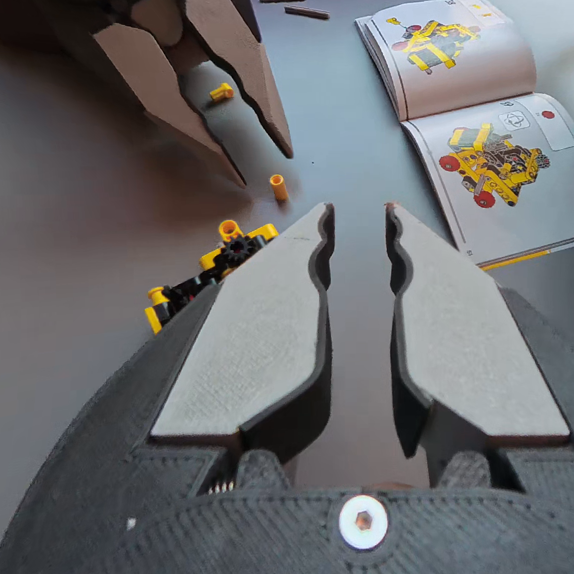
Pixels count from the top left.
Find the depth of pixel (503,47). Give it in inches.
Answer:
9.4 inches
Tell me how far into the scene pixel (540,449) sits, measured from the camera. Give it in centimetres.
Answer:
5.9 centimetres
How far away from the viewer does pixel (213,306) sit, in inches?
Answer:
3.7 inches
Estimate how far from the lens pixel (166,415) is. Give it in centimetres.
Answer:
7.4 centimetres
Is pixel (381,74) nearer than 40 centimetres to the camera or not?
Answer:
yes
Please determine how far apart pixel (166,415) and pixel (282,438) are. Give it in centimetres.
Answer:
1.9 centimetres
